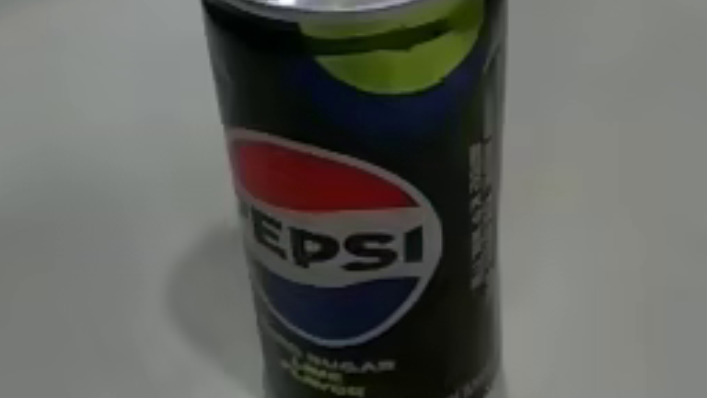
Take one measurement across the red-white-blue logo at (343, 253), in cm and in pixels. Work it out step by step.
Physical size ≈ 3.5 cm
Edge pixels: (244, 225), (430, 278)
Size in pixels = √((430 − 244)² + (278 − 225)²) = 193 px
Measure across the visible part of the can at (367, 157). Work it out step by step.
Physical size ≈ 4.7 cm
Edge pixels: (230, 157), (498, 157)
Size in pixels = 498 − 230 = 268 px
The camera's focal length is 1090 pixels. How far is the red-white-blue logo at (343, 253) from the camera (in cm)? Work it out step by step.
Distance from the camera = focal length × physical size ÷ size in pixels = 1090 × 3.5 ÷ 193 = 19.8 cm
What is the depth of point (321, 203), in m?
0.181
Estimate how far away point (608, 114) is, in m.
0.309
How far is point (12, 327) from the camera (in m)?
0.252
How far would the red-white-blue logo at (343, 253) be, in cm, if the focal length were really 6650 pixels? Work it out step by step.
Distance from the camera = focal length × physical size ÷ size in pixels = 6650 × 3.5 ÷ 193 = 120.6 cm
